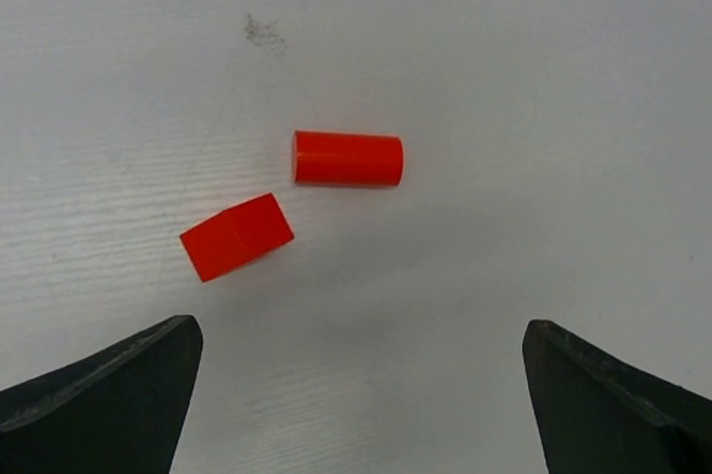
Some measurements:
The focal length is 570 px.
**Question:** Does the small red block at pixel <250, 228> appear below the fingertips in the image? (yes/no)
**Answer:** No.

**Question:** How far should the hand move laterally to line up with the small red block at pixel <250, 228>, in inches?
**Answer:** Probably 2 inches to the left.

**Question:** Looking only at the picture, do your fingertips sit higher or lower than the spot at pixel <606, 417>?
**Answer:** In the picture, the fingertips appear higher than the spot at pixel <606, 417>.

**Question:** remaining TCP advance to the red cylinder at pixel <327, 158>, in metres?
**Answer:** I'd say 0.12 metres.

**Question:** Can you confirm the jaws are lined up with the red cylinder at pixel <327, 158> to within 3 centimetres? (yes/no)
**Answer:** No.

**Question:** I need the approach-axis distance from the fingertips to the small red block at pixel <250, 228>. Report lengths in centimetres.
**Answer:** 9 centimetres forward.

